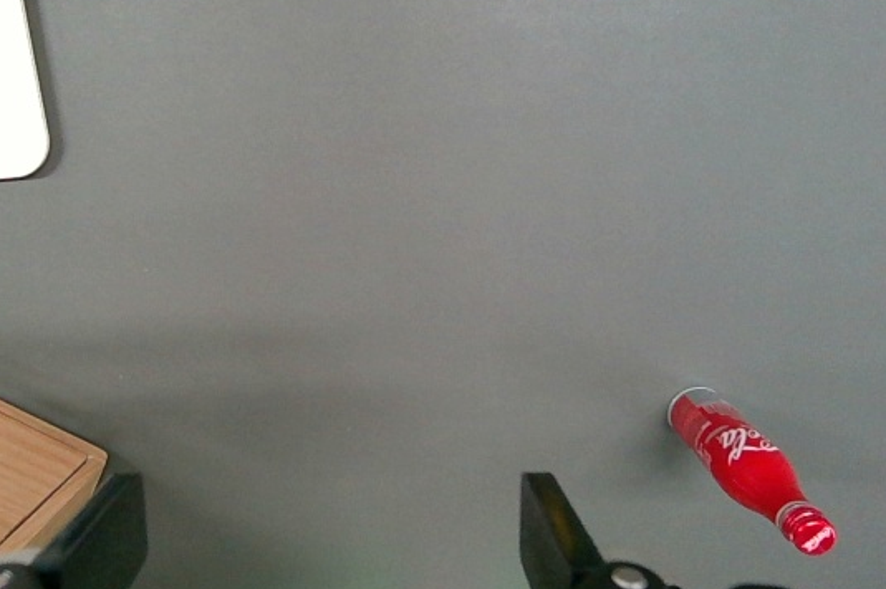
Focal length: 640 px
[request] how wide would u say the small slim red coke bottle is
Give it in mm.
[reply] It's about 51 mm across.
